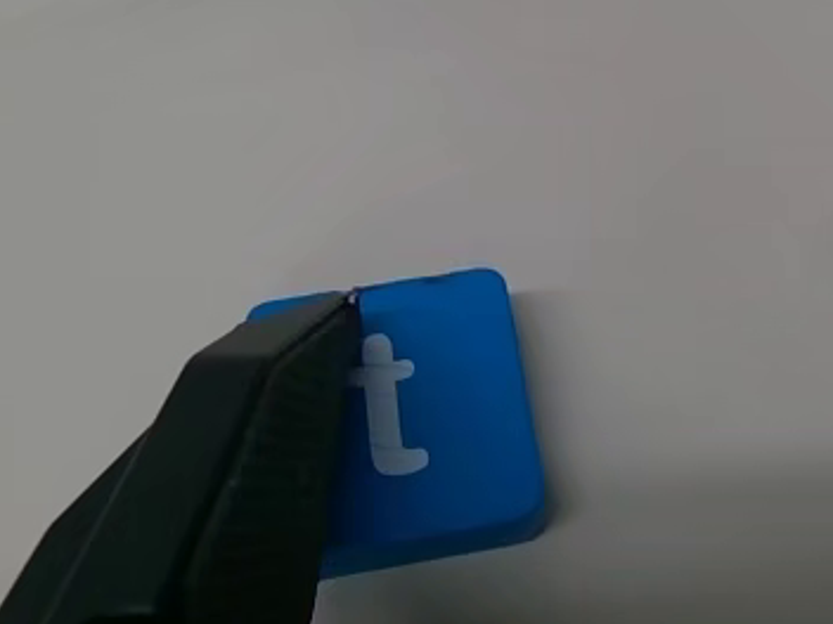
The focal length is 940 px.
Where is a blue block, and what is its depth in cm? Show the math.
Location: (446, 476)
Opposite edges: (389, 285), (438, 557)
Apparent size = √((438 − 389)² + (557 − 285)²) = 276 px
Real size ≈ 3.1 cm
Depth = focal length × real size / apparent size = 940 × 3.1 / 276 = 10.6 cm
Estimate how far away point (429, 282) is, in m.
0.109
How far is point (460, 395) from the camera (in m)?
0.101
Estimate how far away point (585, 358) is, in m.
0.114
